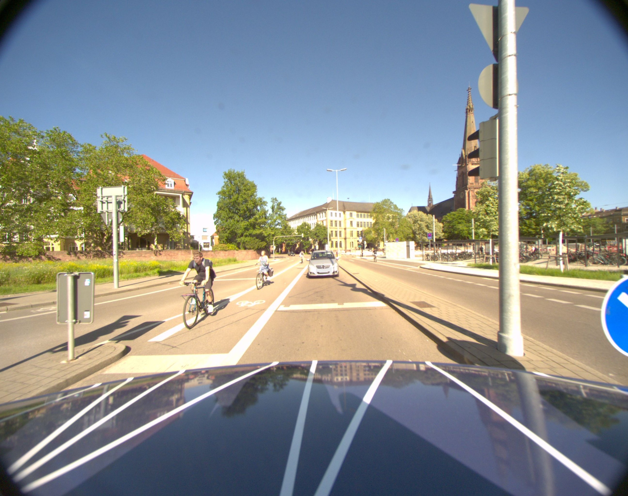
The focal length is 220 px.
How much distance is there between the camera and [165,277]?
15998 mm

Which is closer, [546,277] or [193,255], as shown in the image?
[546,277]

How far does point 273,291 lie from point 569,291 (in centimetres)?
1134

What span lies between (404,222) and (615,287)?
75.0 meters

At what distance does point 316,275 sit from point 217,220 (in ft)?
232

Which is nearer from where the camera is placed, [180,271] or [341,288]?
[341,288]

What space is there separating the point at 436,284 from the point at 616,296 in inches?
200

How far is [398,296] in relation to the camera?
7.01m

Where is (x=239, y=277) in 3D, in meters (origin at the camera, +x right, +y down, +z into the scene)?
(-5.58, 1.98, 16.28)

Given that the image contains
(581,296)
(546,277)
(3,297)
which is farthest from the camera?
(546,277)

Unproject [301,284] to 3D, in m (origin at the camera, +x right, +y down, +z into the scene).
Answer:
(-0.71, 1.74, 11.39)

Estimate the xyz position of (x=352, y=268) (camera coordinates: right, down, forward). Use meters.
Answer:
(3.01, 1.45, 17.87)

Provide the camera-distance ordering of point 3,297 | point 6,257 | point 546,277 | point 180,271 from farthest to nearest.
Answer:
point 6,257
point 180,271
point 546,277
point 3,297

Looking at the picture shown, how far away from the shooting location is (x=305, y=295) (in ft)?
27.6

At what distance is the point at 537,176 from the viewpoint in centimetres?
5051

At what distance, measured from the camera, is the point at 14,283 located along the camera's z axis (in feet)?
34.0

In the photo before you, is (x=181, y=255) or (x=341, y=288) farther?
(x=181, y=255)

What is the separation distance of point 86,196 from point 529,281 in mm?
45262

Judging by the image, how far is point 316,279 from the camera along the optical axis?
1264 cm

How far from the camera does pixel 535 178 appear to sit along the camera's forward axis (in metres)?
52.5

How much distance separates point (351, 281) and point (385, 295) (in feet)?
13.6

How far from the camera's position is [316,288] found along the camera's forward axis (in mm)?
9814

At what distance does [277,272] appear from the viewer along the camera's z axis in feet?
60.6
